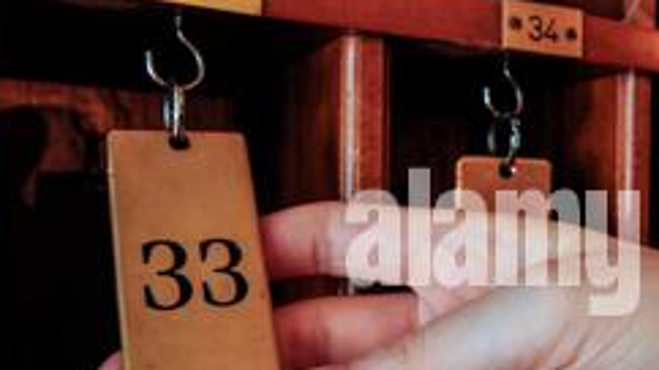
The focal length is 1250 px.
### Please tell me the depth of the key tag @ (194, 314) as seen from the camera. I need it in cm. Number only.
30

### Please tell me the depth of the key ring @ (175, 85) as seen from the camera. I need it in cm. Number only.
31

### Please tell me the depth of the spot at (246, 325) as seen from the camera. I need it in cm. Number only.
30

